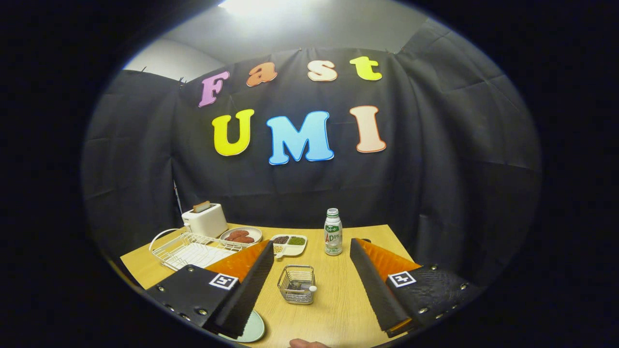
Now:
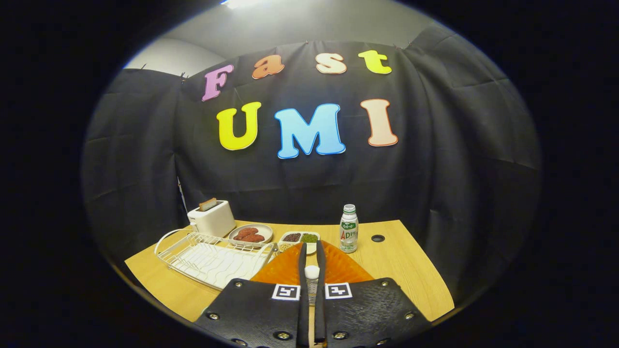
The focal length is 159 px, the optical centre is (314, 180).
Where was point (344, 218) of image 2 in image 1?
[328, 221]
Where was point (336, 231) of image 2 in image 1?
[322, 234]
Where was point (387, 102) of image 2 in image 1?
[375, 109]
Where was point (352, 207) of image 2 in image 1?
[335, 210]
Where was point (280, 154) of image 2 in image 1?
[271, 161]
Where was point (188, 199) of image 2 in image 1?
[184, 202]
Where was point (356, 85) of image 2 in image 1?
[346, 92]
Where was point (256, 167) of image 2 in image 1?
[248, 172]
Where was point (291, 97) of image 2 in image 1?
[283, 104]
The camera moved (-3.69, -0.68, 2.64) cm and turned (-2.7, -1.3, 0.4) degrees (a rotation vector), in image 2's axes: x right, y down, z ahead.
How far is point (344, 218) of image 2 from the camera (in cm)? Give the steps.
Same point in image 1: (328, 221)
Lens distortion: too large to triangulate
Depth by eye ≈ 46.9 cm
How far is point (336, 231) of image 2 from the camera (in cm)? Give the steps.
Same point in image 1: (322, 234)
Lens distortion: too large to triangulate
Depth by eye ≈ 65.8 cm
